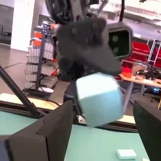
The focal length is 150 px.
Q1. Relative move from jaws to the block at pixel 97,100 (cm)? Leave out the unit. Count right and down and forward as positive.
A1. -0.5, -0.5, -0.2

